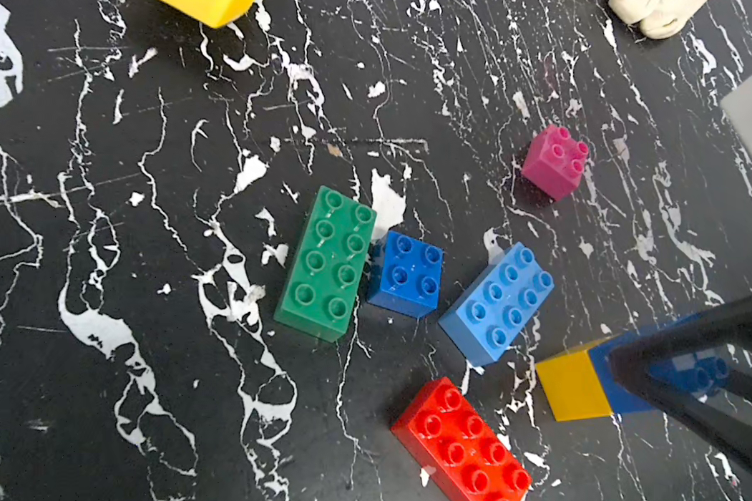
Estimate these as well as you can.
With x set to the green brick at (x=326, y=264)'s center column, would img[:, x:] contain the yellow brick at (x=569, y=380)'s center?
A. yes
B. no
A
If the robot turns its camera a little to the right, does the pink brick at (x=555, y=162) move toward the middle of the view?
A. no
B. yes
B
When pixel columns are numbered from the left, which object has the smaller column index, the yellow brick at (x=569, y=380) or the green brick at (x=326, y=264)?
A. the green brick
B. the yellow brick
A
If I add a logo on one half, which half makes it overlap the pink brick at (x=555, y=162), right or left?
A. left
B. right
B
